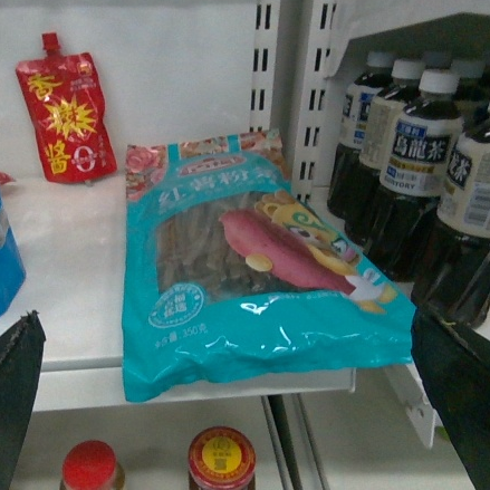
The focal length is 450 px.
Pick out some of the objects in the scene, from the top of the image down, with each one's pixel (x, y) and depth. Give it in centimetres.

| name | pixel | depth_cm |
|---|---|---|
| dark sauce bottle | [433, 59] | 46.5 |
| dark sauce bottle | [359, 94] | 51.6 |
| red sauce pouch | [64, 97] | 53.8 |
| dark sauce bottle | [471, 99] | 45.1 |
| dark sauce bottle | [390, 102] | 45.0 |
| dark sauce bottle | [413, 169] | 41.0 |
| teal noodle bag | [229, 277] | 32.3 |
| red lid jar | [220, 458] | 43.3 |
| red lid jar | [92, 464] | 40.5 |

